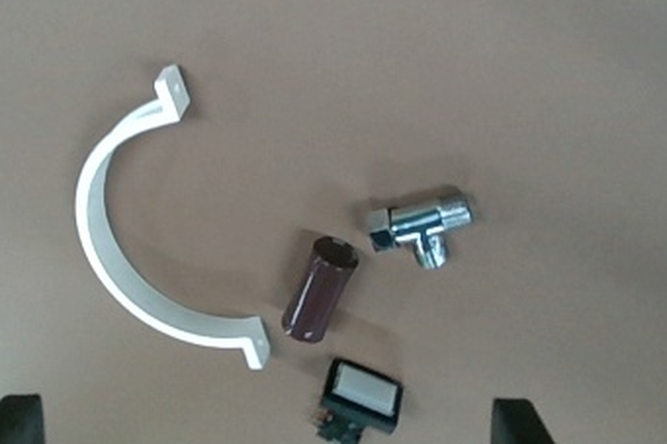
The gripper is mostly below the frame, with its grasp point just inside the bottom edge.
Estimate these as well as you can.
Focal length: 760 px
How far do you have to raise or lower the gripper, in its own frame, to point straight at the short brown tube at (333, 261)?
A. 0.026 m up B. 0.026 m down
B. 0.026 m down

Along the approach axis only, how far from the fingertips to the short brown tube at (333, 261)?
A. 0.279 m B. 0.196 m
A. 0.279 m

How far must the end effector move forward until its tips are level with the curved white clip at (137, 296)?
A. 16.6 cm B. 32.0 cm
B. 32.0 cm

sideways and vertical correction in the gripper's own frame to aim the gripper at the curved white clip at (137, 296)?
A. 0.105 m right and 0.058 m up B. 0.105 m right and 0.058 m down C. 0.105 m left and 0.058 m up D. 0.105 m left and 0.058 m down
D. 0.105 m left and 0.058 m down

